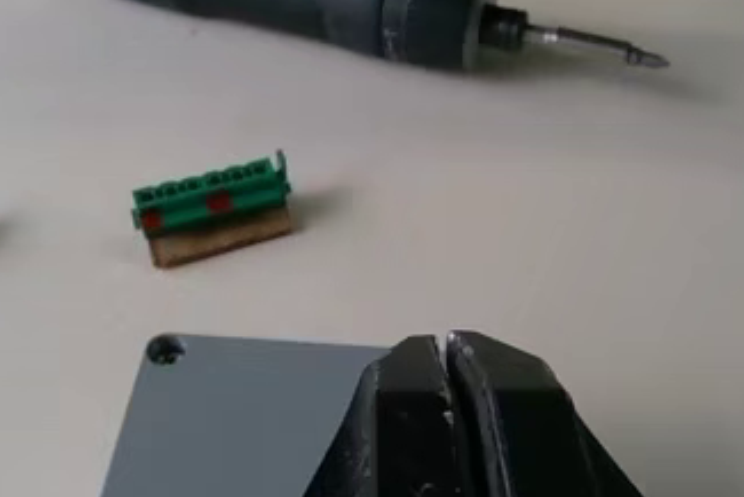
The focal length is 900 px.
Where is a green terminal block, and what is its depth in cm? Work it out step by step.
Location: (252, 186)
Opposite edges: (133, 218), (288, 177)
Size in the image = √((288 − 133)² + (218 − 177)²) = 160 px
True size ≈ 4.9 cm
Depth = focal length × true size / size in the image = 900 × 4.9 / 160 = 27.6 cm
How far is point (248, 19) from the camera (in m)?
0.350
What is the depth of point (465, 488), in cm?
6.7
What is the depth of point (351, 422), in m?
0.077
